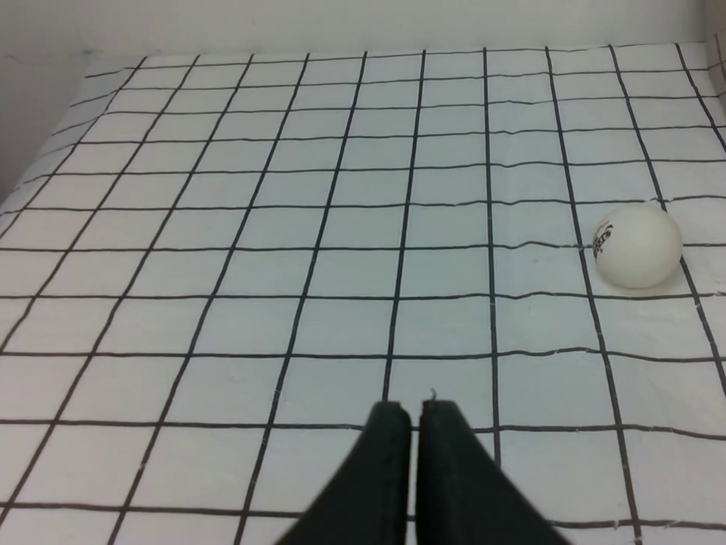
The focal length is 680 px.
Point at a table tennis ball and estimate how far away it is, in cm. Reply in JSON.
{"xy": [636, 243], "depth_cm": 31.3}
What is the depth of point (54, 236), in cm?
39.1
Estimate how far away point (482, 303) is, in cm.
33.0
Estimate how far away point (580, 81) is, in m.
0.481
